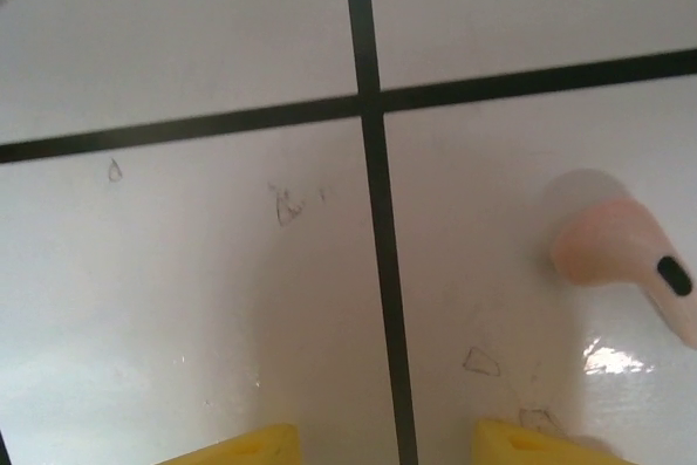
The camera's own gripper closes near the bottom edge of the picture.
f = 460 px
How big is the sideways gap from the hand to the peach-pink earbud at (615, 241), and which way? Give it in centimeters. 3 centimeters right.
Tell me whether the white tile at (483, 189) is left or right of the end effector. Right.
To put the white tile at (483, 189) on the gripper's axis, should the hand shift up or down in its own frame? Up.
